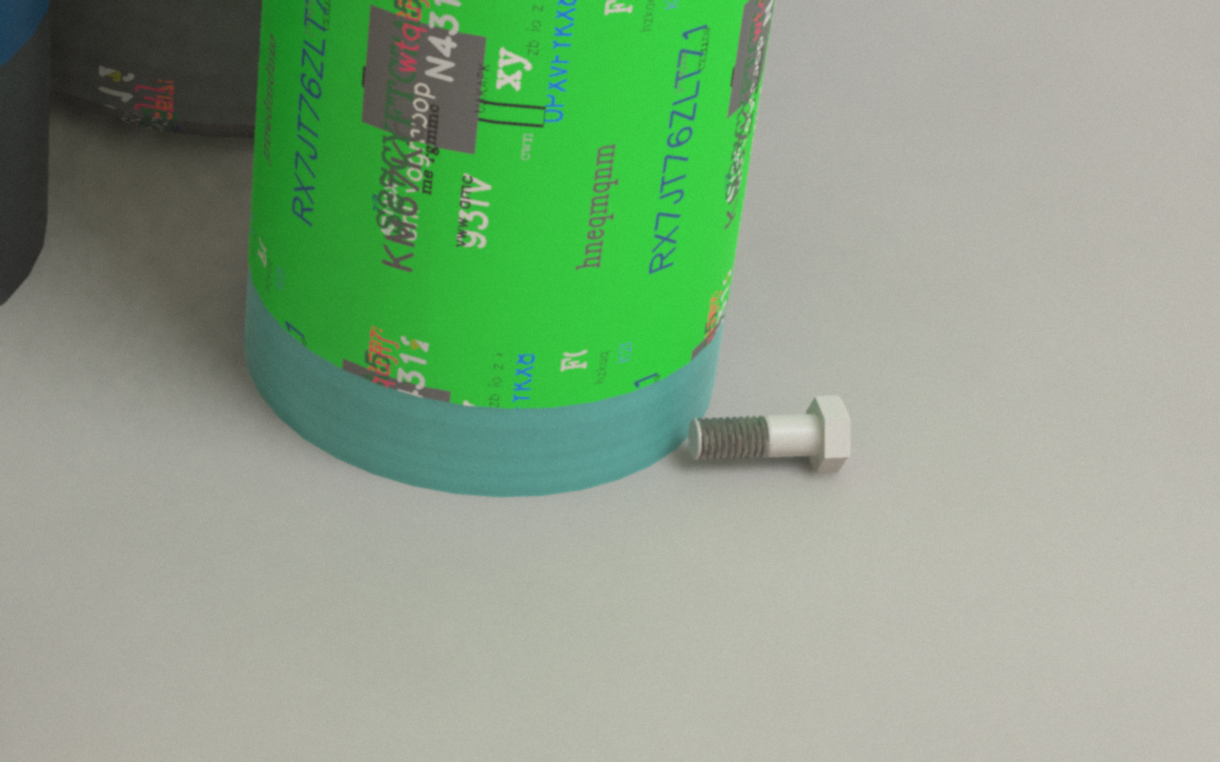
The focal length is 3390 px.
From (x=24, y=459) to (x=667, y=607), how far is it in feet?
0.292

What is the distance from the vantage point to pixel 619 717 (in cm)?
42.6

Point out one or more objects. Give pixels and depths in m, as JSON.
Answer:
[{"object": "bolt", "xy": [779, 435], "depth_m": 0.468}]

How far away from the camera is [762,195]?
20.92 inches

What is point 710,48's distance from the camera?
1.415ft

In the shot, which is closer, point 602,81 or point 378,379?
point 602,81

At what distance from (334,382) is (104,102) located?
8.6 centimetres

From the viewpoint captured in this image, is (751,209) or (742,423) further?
(751,209)

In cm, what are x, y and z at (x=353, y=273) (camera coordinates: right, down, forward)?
(-3.4, -1.4, 44.6)

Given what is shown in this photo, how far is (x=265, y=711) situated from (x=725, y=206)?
0.307ft

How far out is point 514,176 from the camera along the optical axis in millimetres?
431

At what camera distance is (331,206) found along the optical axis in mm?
443

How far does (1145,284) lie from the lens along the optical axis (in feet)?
1.714

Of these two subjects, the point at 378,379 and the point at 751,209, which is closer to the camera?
the point at 378,379

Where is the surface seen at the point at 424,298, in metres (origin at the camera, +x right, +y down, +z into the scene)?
(-0.024, -0.011, 0.443)

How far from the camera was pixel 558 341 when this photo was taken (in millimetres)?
447

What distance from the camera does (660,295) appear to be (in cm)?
45.1

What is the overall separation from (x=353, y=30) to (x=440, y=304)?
39 millimetres
